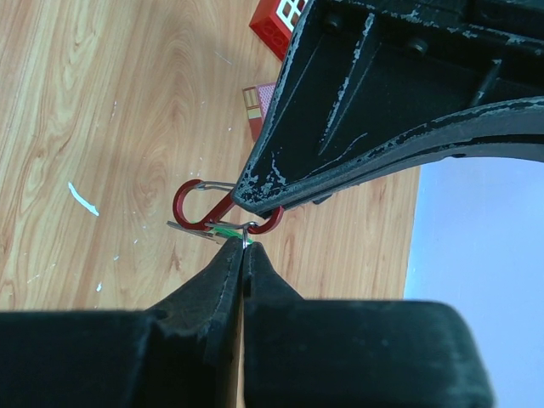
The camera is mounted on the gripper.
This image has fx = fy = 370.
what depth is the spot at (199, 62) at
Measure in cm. The camera sees the spot at (199, 62) at a depth of 34.6 cm.
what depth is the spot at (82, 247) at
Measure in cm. The estimated depth of the spot at (82, 247) from the camera is 27.8 cm.
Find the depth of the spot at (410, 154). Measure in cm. The estimated depth of the spot at (410, 154) from the camera is 12.4 cm.
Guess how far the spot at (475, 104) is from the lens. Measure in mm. Along the camera's viewing axis, the spot at (475, 104) is 108 mm out.
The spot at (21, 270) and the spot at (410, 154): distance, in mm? The real-world distance between the spot at (21, 270) and the spot at (410, 154) is approximately 264 mm.
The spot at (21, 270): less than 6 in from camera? no
